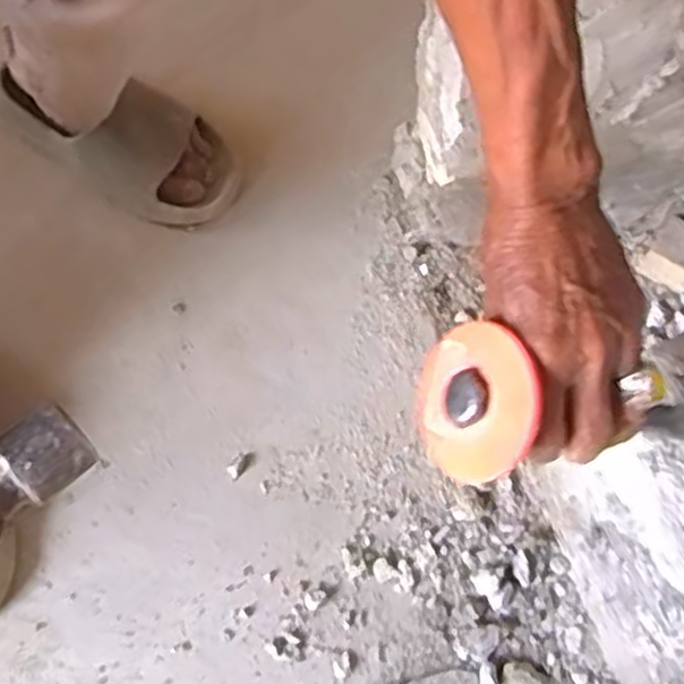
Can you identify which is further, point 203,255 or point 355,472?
point 203,255

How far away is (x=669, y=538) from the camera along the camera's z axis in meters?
0.519

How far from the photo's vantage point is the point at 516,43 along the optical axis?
13.69 inches

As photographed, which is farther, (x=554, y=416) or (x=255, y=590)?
(x=255, y=590)

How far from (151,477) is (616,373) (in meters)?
0.433

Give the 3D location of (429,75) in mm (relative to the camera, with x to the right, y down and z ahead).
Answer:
(68, -208, 649)

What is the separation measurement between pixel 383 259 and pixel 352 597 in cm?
31.1

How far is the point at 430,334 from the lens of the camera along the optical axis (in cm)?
77.0

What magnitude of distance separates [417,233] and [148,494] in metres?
0.344

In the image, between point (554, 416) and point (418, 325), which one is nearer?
point (554, 416)

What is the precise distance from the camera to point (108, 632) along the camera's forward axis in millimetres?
662

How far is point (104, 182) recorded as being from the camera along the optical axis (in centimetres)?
79.7

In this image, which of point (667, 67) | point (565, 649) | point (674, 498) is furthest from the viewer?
point (565, 649)

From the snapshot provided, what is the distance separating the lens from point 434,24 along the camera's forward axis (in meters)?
0.614

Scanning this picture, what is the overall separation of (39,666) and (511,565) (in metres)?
0.379

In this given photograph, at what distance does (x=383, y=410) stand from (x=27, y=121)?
44.7 centimetres

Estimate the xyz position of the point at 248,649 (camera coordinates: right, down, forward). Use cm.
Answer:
(-7.4, 24.2, 66.1)

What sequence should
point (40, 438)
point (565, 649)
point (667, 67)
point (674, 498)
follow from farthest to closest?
point (565, 649)
point (667, 67)
point (674, 498)
point (40, 438)

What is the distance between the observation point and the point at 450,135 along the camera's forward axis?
2.111 feet

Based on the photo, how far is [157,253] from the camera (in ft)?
2.585

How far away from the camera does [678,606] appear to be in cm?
55.9

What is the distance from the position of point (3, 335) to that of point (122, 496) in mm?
184

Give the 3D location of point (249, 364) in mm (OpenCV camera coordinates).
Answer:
(-83, 20, 750)
